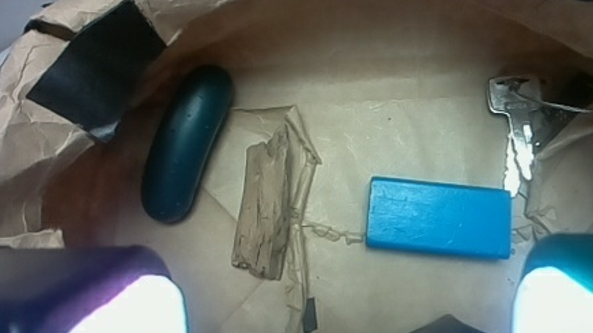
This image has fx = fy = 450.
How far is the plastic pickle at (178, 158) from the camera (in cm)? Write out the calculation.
Actual span ~ 7.5 cm
Endpoints: (154, 219), (215, 66)
Span in the image = sqrt((215 - 154)**2 + (219 - 66)**2) = 165 px
Depth = focal length * actual span / span in the image = 450 * 7.5 / 165 = 20.5 cm
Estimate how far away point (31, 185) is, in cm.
12.2
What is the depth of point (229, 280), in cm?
20.1
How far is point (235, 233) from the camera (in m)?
0.206
